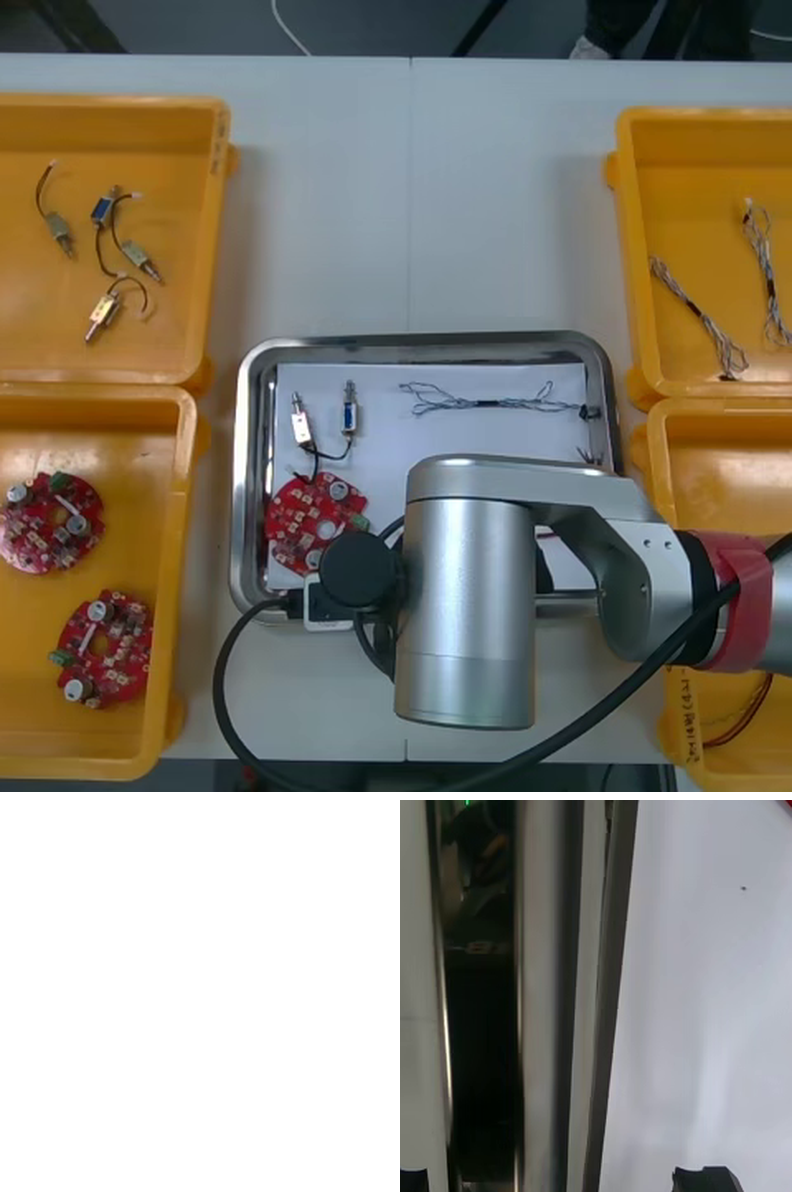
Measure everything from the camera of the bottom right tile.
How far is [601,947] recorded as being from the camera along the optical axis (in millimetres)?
97

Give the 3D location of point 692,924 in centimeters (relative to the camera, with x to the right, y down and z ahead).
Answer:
(1.7, -1.3, 9.7)

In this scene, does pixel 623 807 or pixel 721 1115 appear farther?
pixel 721 1115

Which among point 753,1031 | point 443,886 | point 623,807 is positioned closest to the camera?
point 443,886

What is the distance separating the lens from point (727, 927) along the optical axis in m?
0.097

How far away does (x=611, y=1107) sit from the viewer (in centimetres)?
11.6

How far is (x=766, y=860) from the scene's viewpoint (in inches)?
3.60

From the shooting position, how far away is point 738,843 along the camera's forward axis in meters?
0.090

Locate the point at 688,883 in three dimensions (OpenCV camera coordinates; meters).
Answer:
(0.016, -0.019, 0.093)

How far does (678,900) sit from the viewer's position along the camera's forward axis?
0.311 feet

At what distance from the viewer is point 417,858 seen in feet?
0.303

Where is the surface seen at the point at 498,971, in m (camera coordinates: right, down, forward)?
(-0.012, -0.003, 0.068)

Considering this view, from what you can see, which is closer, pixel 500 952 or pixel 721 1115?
pixel 500 952

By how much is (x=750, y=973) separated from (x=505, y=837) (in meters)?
0.059

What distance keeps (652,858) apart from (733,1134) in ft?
0.205

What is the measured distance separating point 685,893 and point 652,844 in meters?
0.010

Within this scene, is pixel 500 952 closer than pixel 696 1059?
Yes

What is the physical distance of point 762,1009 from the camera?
0.347 ft

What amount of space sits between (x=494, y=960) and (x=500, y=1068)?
1.6cm

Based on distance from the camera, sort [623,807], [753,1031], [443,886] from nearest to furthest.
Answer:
[443,886]
[623,807]
[753,1031]

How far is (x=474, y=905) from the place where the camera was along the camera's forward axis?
0.207 feet

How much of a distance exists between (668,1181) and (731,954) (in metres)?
0.055
